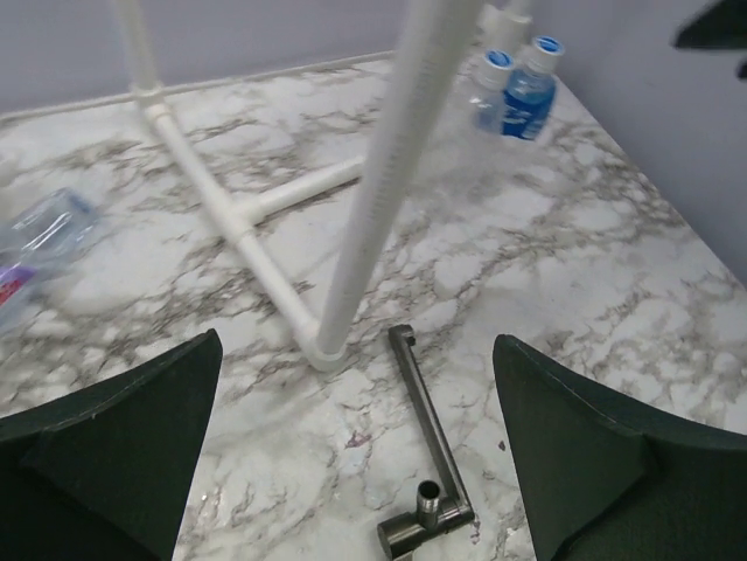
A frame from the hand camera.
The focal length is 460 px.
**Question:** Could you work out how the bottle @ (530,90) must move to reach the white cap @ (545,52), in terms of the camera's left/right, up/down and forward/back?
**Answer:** 0.3 cm right, 2.3 cm up, 3.6 cm back

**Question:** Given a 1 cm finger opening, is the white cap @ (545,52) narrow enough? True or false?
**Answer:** false

